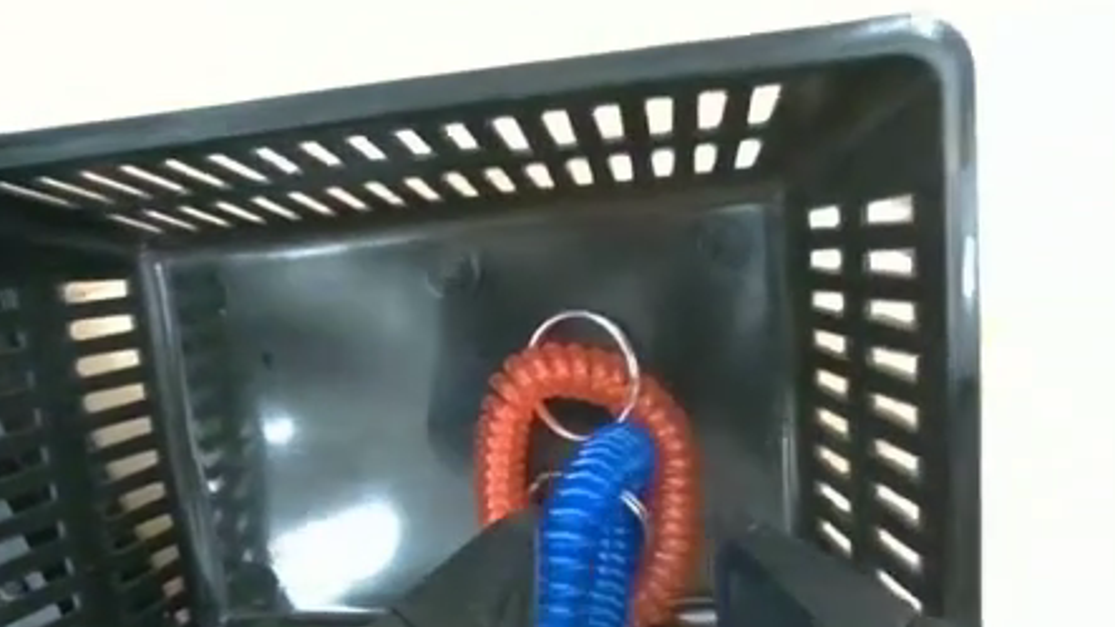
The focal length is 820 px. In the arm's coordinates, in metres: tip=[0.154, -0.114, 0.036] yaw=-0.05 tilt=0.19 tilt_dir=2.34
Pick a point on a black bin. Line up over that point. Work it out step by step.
Black bin: pixel (373, 122)
Going straight down, the gripper lands at: (641, 467)
Offset right in the picture ≈ -0.034 m
Offset up in the picture ≈ 0.054 m
Picture right, in the arm's axes = (cos(yaw), sin(yaw)) = (cos(-0.05), sin(-0.05)) = (0.999, -0.050)
Picture up, in the arm's axes = (-sin(yaw), cos(yaw)) = (0.050, 0.999)
Move = offset right × picture right + offset up × picture up = -0.034 × (0.999, -0.050) + 0.054 × (0.050, 0.999) = (-0.031, 0.056) m
Goal = tip + move = (0.154, -0.114) + (-0.031, 0.056) = (0.123, -0.058) m
Length of the move = √((-0.031)² + 0.056²) = 0.064 m
Lined up before the move (within 0.02 m)? 0.064 ≥ 0.02, so no
